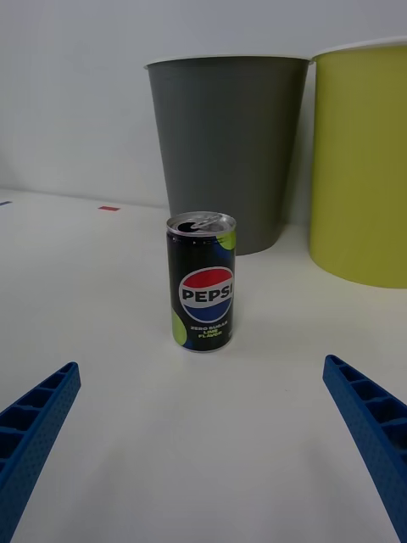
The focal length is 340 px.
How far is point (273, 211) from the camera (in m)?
0.447
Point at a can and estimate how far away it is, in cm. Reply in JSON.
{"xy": [201, 255], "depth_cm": 23.2}
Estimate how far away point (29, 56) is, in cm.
64.2
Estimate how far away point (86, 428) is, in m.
0.209
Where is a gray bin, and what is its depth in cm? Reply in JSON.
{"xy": [233, 137], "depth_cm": 37.1}
